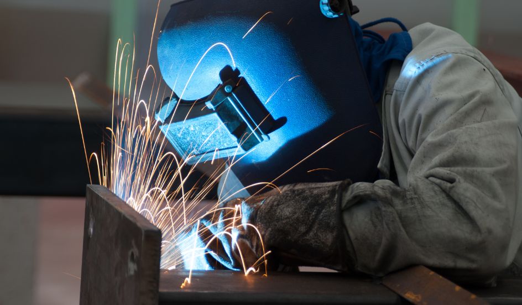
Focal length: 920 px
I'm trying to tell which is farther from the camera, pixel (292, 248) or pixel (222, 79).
Pixel (222, 79).
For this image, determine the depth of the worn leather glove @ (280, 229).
I'd estimate 1.51 m.
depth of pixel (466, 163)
That's 1.49 m.
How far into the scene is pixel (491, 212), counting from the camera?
The depth is 1.46 m.
